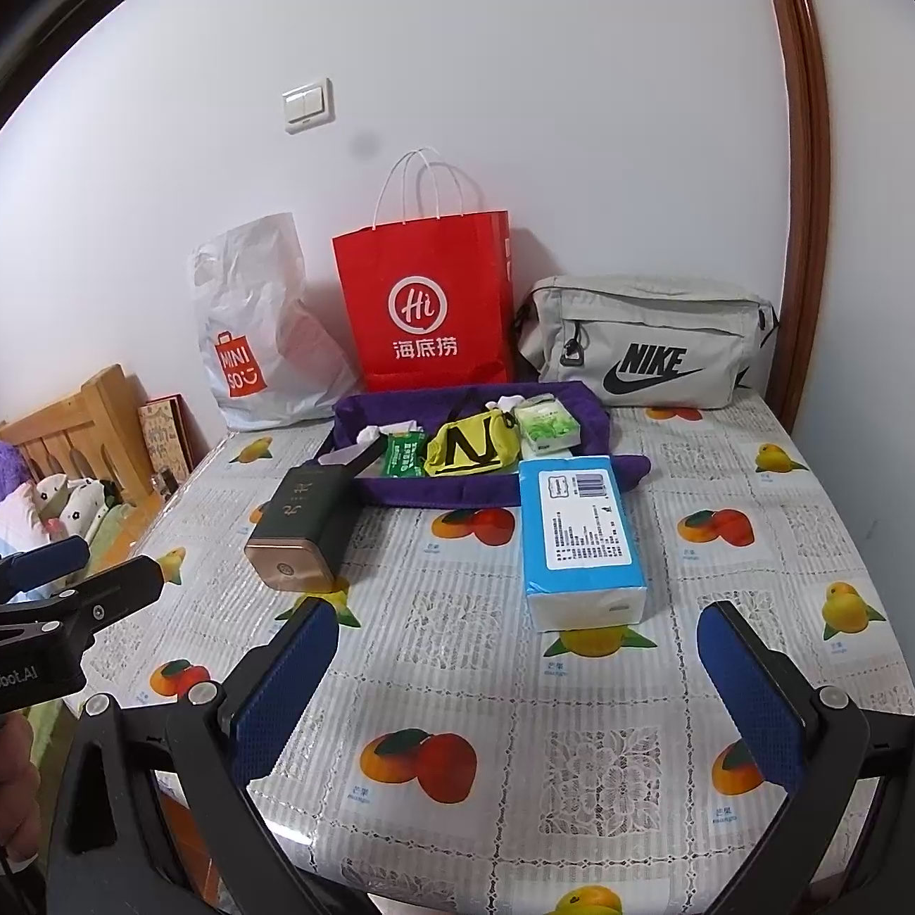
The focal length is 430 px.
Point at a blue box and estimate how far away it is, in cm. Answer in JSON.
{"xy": [585, 579], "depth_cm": 30.3}
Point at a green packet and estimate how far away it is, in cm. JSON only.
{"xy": [405, 449], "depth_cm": 52.3}
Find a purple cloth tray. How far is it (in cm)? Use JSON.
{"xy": [429, 405], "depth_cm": 60.1}
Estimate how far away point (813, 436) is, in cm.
64.0
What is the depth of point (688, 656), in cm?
30.0
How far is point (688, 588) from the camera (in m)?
0.352
